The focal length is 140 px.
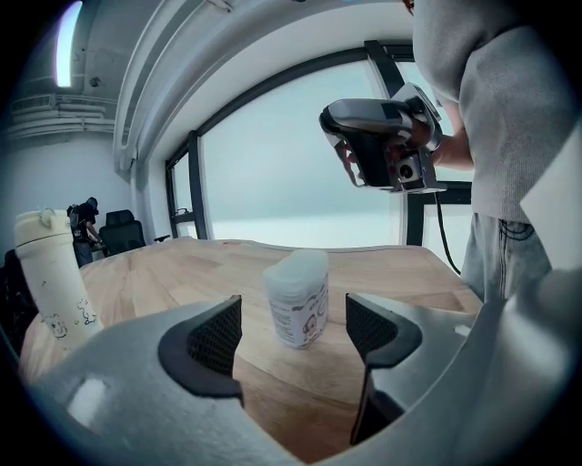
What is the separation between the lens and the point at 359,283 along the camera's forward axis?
0.21 metres

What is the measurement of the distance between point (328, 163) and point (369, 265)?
0.61 metres

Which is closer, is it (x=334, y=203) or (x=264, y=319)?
(x=264, y=319)

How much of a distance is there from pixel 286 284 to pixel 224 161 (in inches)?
49.92

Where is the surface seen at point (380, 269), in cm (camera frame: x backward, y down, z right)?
(-24.0, 8.0, 17.2)

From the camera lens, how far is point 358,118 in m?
0.10

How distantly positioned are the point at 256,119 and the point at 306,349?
47.05 inches

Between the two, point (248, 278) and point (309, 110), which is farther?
point (309, 110)

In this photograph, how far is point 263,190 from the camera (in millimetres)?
911

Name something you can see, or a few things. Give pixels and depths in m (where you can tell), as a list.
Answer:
- bottle (55, 273)
- container (298, 297): 0.094 m

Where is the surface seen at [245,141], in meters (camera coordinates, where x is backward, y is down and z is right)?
(-0.895, -0.661, -0.361)

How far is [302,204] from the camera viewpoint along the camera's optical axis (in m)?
0.81

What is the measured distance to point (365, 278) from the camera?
0.22m

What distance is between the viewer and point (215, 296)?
20.5 centimetres

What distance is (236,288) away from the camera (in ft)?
0.74

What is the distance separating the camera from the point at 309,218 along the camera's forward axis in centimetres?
81.2

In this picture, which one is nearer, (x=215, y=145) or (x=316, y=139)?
(x=316, y=139)

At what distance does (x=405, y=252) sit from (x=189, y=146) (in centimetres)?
182.5
